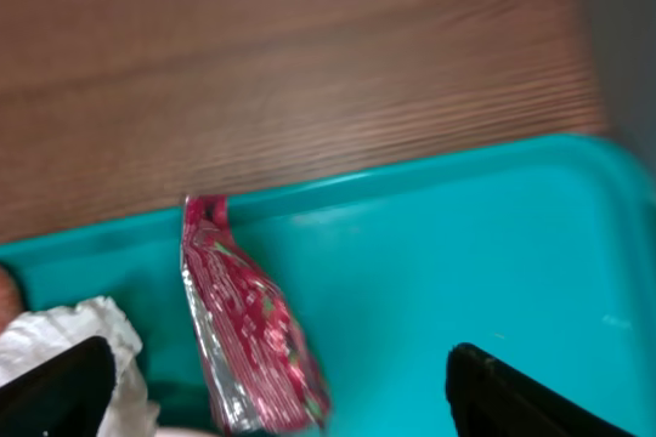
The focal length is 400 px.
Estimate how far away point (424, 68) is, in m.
0.236
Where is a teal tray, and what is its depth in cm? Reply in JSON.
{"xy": [490, 247], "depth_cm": 23.1}
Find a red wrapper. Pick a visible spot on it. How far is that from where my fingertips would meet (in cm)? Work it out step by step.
Where the fingertips would meet: pixel (277, 359), depth ≈ 9.5 cm
Red wrapper: pixel (263, 376), depth ≈ 19.1 cm
Forward = object depth − fingertip depth = 19.1 − 9.5 = 9.6 cm
Right of the fingertips ≈ -0.8 cm
Down from the fingertips ≈ 4.3 cm
Total distance = √(forward² + right² + down²) = √(9.6² + (-0.8)² + 4.3²) = 10.5 cm
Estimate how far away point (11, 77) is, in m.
0.231
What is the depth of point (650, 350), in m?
0.227
